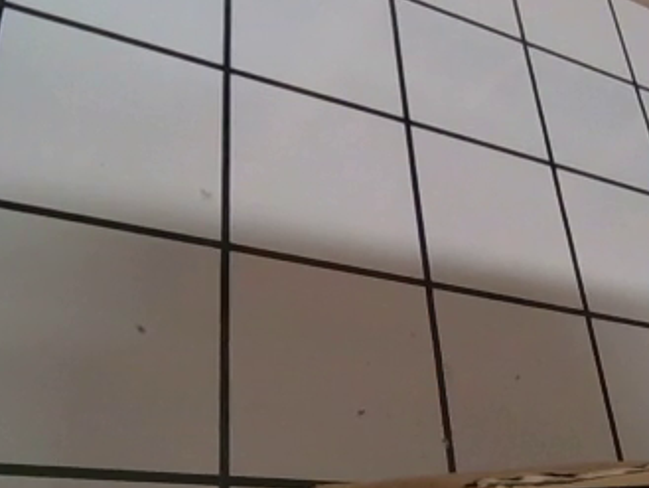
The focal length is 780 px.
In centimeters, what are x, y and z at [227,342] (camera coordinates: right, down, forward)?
(-3.8, 3.9, 30.9)

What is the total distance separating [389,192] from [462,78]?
11.4 centimetres

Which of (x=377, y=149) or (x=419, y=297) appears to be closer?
(x=419, y=297)

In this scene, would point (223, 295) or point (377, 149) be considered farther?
point (377, 149)

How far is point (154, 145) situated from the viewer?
0.345m

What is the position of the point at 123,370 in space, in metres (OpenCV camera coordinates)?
(-0.072, 0.046, 0.286)

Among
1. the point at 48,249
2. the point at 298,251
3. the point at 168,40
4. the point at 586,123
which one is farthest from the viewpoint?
the point at 586,123

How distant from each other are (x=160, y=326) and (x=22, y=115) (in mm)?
103

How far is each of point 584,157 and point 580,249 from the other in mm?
75

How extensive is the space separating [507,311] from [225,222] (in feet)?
0.479

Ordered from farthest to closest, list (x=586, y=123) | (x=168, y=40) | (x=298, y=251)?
(x=586, y=123)
(x=168, y=40)
(x=298, y=251)

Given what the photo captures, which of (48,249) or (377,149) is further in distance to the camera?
(377,149)

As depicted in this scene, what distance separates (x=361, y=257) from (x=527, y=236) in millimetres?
109

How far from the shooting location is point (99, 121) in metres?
0.340

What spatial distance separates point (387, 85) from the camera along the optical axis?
431 mm

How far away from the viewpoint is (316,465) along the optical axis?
11.70 inches

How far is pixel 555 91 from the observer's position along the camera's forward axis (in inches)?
19.70

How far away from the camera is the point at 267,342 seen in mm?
317

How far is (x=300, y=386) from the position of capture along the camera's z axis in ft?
1.025

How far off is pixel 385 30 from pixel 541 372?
21.4cm

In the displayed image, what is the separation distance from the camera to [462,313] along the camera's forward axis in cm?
36.9

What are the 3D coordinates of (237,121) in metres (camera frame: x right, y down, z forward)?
(-0.039, -0.056, 0.372)

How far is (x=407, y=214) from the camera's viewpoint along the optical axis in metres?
0.388
